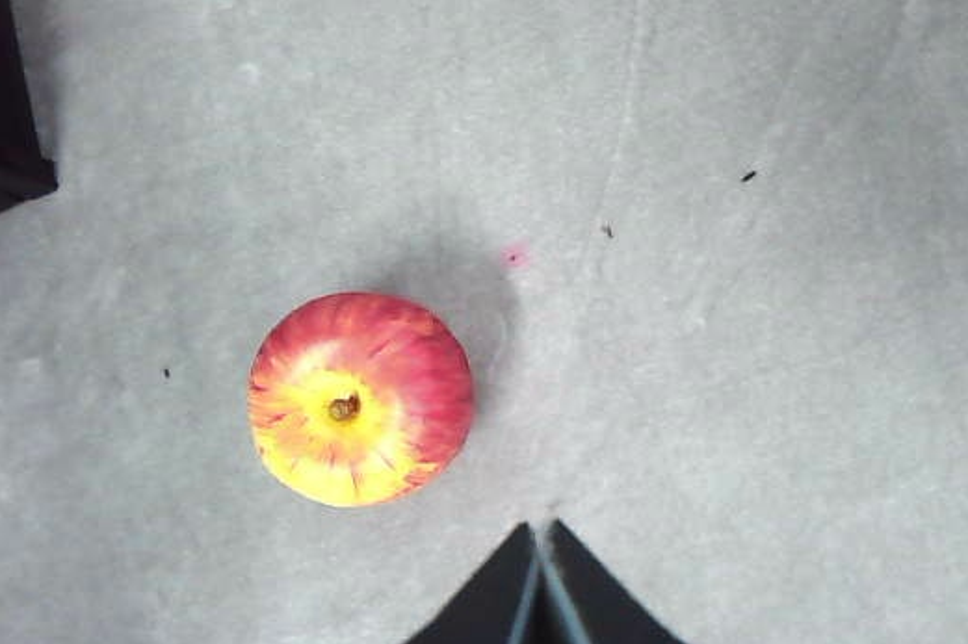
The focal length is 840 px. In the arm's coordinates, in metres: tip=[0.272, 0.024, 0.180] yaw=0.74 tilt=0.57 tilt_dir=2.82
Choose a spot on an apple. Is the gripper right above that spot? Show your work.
Apple: at (363, 375)
Going straight down, the gripper lands at: (682, 511)
Gap right in the picture ≈ -0.094 m
Gap up in the picture ≈ 0.042 m
Picture right, in the arm's axes = (cos(yaw), sin(yaw)) = (cos(0.74), sin(0.74)) = (0.738, 0.674)
Picture up, in the arm's axes = (-sin(yaw), cos(yaw)) = (-0.674, 0.738)
Move = gap right × picture right + gap up × picture up = -0.094 × (0.738, 0.674) + 0.042 × (-0.674, 0.738) = (-0.098, -0.032) m
Target = tip + move = (0.272, 0.024) + (-0.098, -0.032) = (0.174, -0.008) m
Distance to move = √((-0.098)² + (-0.032)²) = 0.103 m
Lined up (within 0.02 m)? 0.103 ≥ 0.02, so no
